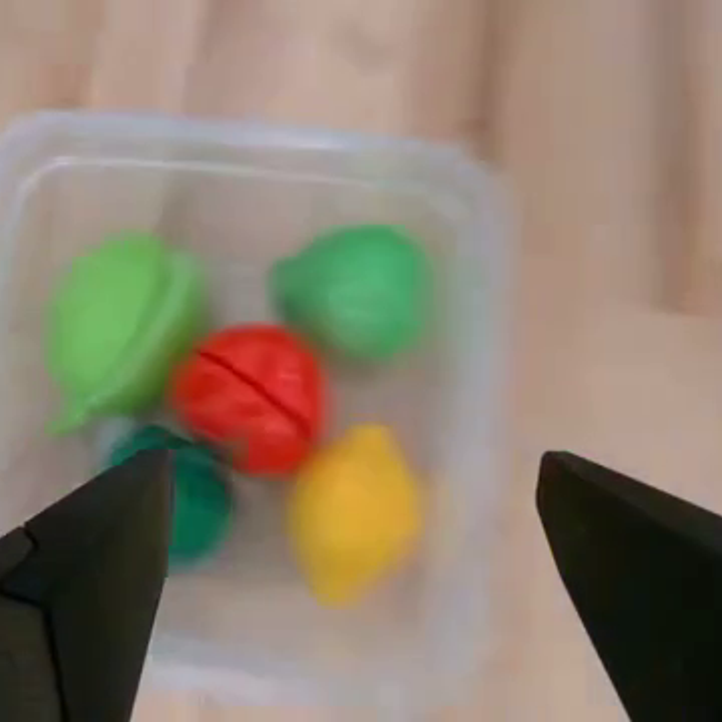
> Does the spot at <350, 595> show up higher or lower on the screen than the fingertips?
lower
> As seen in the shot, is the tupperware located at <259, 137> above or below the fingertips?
above
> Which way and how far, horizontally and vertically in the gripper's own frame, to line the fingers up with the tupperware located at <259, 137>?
left: 2.2 centimeters; up: 5.1 centimeters
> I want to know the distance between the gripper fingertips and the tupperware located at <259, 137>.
14.0 centimeters
